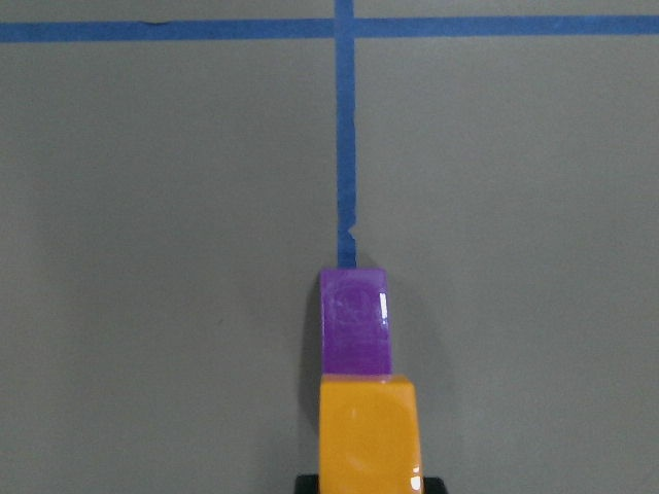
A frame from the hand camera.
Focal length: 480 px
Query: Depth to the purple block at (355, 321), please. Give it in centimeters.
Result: 21
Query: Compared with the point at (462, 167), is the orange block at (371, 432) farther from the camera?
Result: No
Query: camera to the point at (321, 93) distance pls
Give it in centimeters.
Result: 24
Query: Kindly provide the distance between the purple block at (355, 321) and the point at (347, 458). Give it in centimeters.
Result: 7
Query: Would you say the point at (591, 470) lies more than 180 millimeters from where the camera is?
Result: Yes
